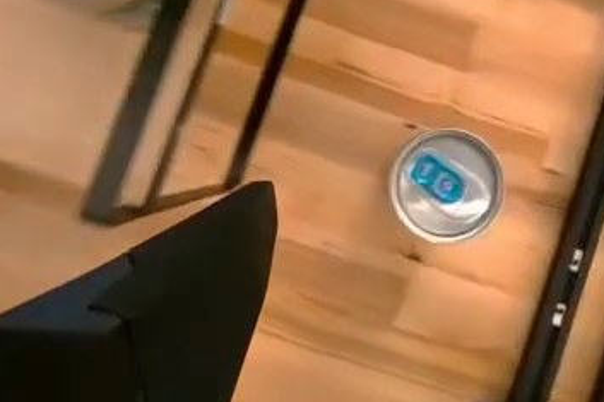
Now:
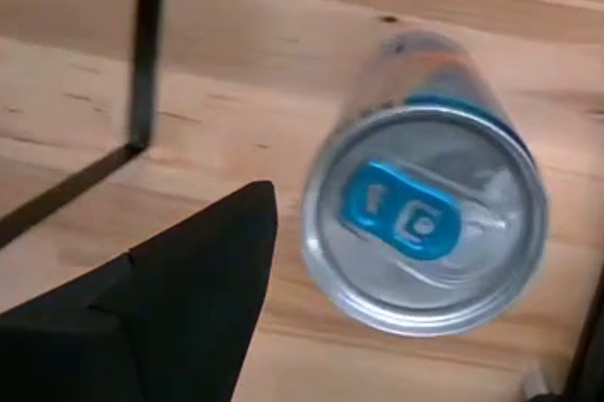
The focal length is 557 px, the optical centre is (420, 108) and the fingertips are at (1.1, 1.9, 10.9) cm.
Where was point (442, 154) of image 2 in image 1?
[462, 157]
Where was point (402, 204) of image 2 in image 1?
[440, 174]
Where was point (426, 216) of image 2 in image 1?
[450, 181]
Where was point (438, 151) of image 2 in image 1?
[460, 155]
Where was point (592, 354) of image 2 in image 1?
[523, 378]
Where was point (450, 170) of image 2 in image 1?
[464, 162]
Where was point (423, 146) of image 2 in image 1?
[454, 150]
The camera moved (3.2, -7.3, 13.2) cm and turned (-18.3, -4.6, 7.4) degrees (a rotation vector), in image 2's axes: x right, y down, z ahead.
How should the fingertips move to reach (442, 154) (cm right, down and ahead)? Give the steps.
Same point in image 1: (462, 157)
Lens distortion: small
Corrected for the turn = (462, 157) rotated by (18.3, 4.6, -7.4) degrees = (504, -33)
Disparity in y = -33 - 154 = -187 px
Pixels from centre = -33 - 108 = -141 px
Depth = (focal length × move down - pixels from centre × move ahead) / disparity = (557 × (-7.3) - (-141) × 13.2) / (-187) = (-4066.1 - (-1861.2)) / (-187) = -2204.9 / (-187) = 11.8 cm
Right of the camera = (x - centre x) × depth / focal length = (442 - 420) × 11.8 / 557 = 0.5 cm
Down from the camera = (y - centre y) × depth / focal length = (154 - 108) × 11.8 / 557 = 1.0 cm
Offset = (right, down, depth) - fingertips = (0.5, 1.0, 11.8) - (1.1, 1.9, 10.9) = (-0.6, -0.9, 0.9) cm
Between the fingers? maybe
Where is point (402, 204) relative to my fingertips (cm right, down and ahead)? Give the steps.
Same point in image 1: (440, 174)
Lens distortion: small
Corrected for the turn = (440, 174) rotated by (18.3, 4.6, -7.4) degrees = (483, -12)
Disparity in y = -12 - 204 = -216 px
Pixels from centre = -12 - 108 = -120 px
Depth = (focal length × move down - pixels from centre × move ahead) / disparity = (557 × (-7.3) - (-120) × 13.2) / (-216) = (-4066.1 - (-1584)) / (-216) = -2482.1 / (-216) = 11.5 cm
Right of the camera = (x - centre x) × depth / focal length = (402 - 420) × 11.5 / 557 = -0.4 cm
Down from the camera = (y - centre y) × depth / focal length = (204 - 108) × 11.5 / 557 = 2.0 cm
Offset = (right, down, depth) - fingertips = (-0.4, 2.0, 11.5) - (1.1, 1.9, 10.9) = (-1.5, 0.1, 0.6) cm
Between the fingers? yes
